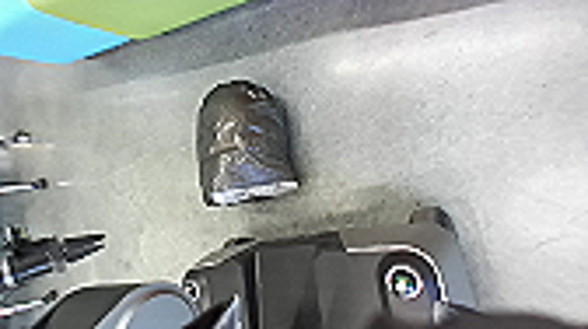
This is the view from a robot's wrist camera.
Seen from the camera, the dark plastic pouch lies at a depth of 78.5 cm.
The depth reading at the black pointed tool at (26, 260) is 58.6 cm.
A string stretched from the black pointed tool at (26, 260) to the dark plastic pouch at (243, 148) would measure 47.5 cm.
